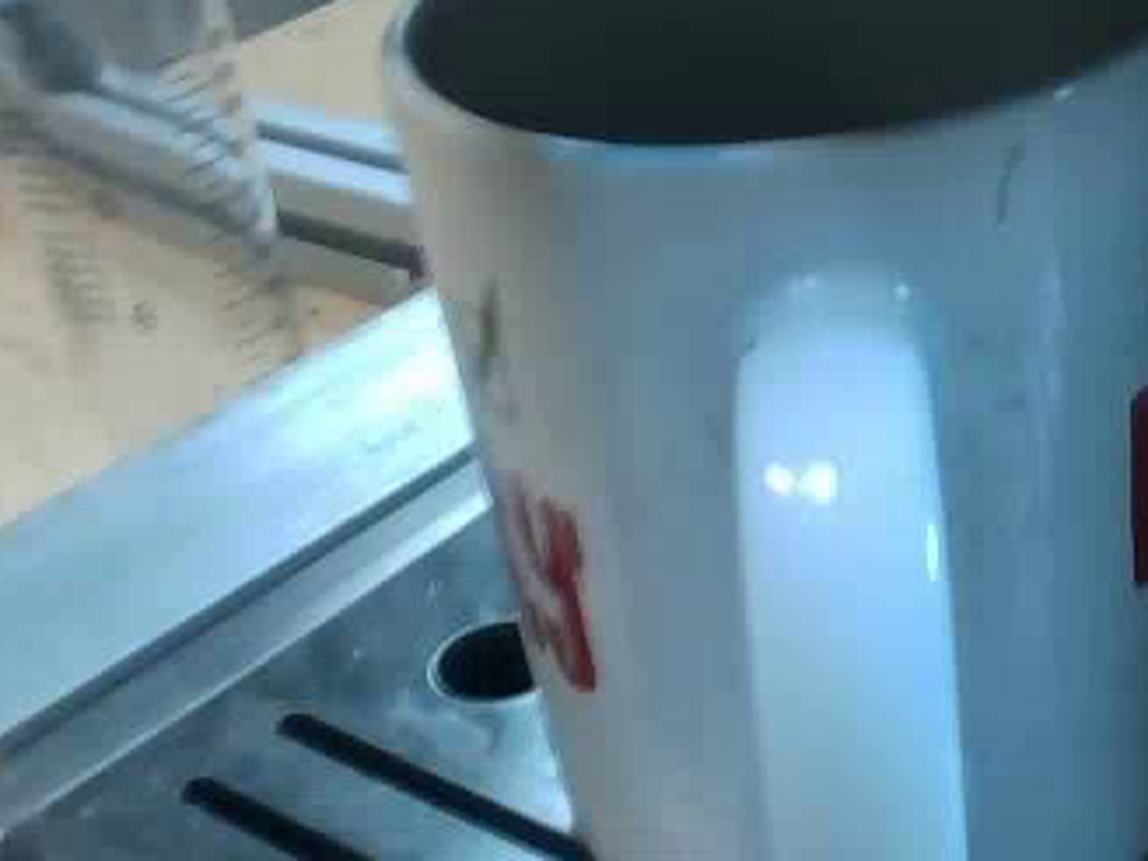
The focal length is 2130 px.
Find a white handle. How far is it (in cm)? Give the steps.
Pixel: (841, 526)
Edges: (755, 696), (954, 679)
Apparent span = √((954 − 755)² + (696 − 679)²) = 200 px
Physical span ≈ 1.6 cm
Depth = focal length × physical span / apparent span = 2130 × 1.6 / 200 = 17.0 cm
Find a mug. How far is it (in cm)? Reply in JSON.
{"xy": [810, 169], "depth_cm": 17.6}
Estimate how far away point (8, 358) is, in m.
0.511
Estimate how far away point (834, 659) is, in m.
0.163
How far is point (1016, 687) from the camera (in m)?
0.216
